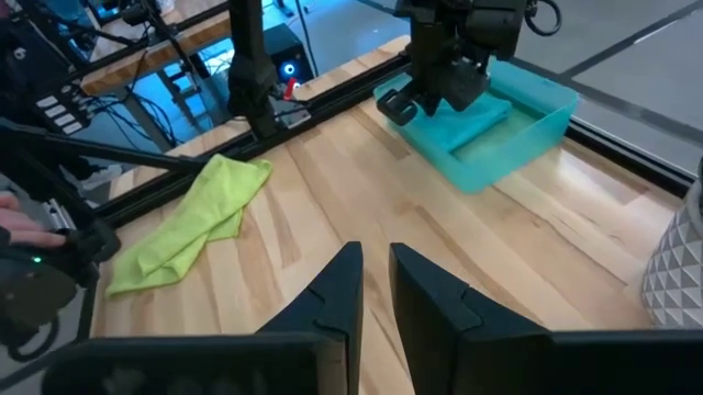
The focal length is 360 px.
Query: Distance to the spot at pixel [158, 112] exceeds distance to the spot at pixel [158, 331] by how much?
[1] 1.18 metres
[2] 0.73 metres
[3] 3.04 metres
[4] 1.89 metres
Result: [1] 1.18 metres
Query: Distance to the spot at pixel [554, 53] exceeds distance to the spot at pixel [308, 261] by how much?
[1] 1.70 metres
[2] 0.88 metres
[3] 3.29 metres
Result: [1] 1.70 metres
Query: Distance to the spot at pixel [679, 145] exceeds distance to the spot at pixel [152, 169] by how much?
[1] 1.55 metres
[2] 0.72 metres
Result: [2] 0.72 metres
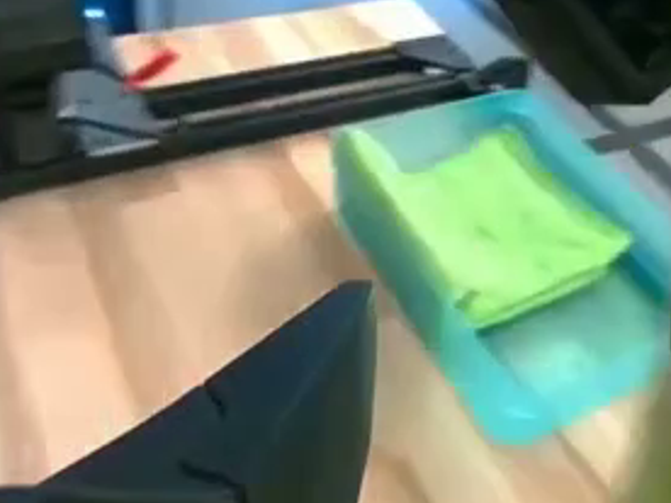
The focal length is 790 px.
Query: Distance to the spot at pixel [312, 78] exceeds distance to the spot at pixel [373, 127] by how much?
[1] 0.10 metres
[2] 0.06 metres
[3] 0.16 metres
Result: [1] 0.10 metres
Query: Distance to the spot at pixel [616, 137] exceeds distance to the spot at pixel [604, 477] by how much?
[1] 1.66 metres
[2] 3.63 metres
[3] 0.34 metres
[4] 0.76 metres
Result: [1] 1.66 metres
